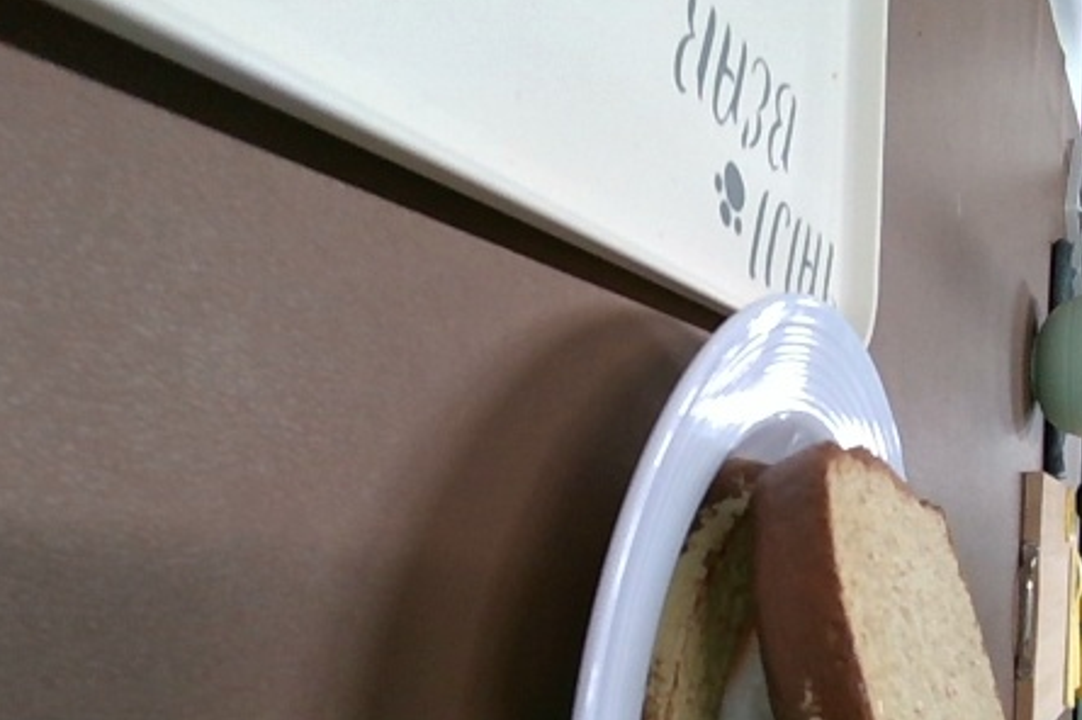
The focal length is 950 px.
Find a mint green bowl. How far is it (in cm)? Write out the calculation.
Position in the image: (1073, 353)
Opposite edges: (1072, 297), (1072, 434)
Size in pixels = 434 - 297 = 137 px
Physical size ~ 11.7 cm
Depth = focal length * physical size / size in pixels = 950 * 11.7 / 137 = 81.1 cm
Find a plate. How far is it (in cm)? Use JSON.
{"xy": [781, 380], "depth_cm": 22.5}
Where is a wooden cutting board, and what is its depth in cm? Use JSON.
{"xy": [1046, 567], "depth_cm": 83.8}
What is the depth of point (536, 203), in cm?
18.4
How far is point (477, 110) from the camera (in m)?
0.171
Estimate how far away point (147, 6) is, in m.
0.114
